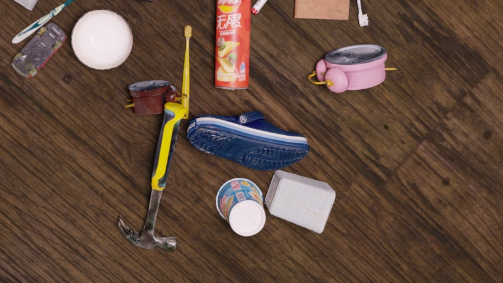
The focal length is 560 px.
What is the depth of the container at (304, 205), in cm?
113.1
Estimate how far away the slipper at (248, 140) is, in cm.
111.4
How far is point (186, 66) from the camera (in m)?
1.122
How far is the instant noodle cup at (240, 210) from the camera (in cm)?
111.4
